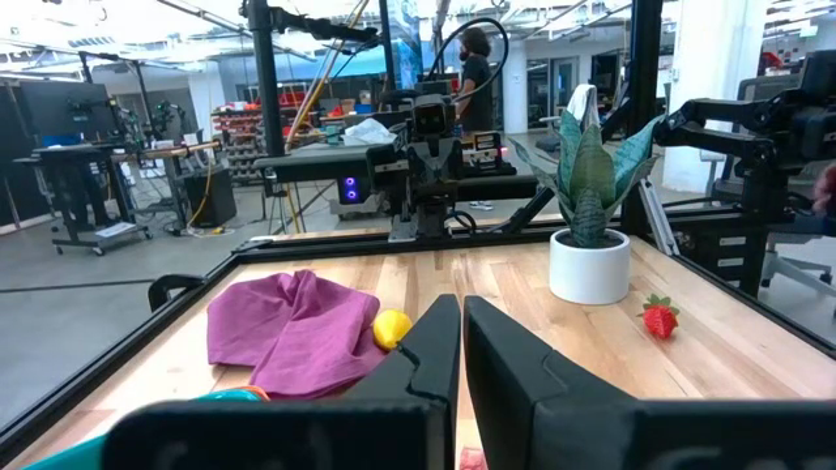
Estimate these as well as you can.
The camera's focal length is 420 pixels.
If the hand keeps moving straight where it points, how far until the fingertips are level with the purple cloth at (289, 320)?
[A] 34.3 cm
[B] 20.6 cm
A
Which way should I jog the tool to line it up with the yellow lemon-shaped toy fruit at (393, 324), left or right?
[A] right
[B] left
B
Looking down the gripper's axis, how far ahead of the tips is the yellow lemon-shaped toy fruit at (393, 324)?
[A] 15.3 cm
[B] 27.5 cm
B
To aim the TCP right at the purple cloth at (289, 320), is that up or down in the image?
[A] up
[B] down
B
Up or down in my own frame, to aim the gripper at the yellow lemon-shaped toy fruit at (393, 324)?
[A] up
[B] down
B
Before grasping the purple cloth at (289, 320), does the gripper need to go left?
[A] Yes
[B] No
A
